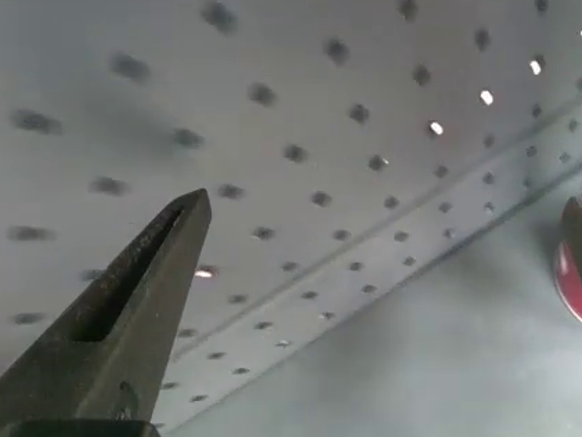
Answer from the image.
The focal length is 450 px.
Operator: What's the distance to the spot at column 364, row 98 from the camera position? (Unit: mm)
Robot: roughly 146 mm
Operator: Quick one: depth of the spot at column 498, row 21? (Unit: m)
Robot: roughly 0.146 m
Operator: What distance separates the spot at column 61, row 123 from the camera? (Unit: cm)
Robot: roughly 11.7 cm
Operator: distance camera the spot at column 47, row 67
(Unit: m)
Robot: roughly 0.108 m
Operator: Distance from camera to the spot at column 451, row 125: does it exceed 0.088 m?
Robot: yes
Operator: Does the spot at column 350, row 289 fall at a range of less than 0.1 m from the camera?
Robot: no
